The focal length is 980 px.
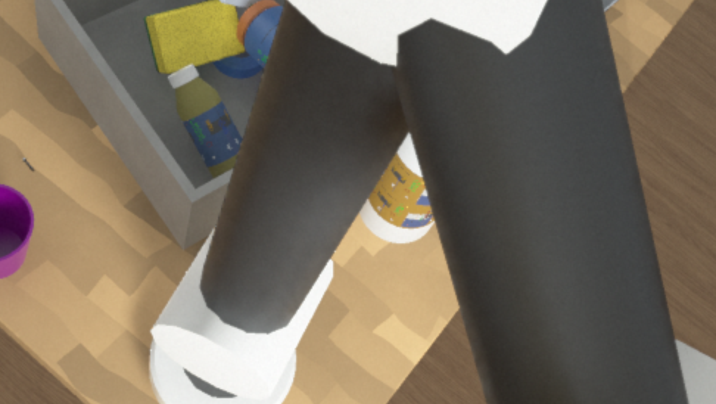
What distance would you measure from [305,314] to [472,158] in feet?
1.495

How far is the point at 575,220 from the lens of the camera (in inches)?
13.93

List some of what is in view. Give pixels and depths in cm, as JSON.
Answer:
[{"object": "bottle", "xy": [206, 121], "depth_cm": 100.0}, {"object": "sponge", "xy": [193, 36], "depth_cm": 104.0}]

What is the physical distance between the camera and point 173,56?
1031 millimetres

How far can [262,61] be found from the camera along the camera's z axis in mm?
1031

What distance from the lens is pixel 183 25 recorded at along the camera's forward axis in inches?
40.62

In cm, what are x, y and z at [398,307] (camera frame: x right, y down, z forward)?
(4.2, 11.1, 104.2)

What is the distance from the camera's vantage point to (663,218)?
2224 millimetres

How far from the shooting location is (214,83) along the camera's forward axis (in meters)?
1.100

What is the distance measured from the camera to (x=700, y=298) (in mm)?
2159

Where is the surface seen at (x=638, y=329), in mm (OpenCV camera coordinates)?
(106, 48, 377)

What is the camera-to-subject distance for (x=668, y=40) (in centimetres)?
245.2

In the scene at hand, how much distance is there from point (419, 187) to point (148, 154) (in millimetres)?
266

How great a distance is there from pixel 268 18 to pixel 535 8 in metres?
0.746
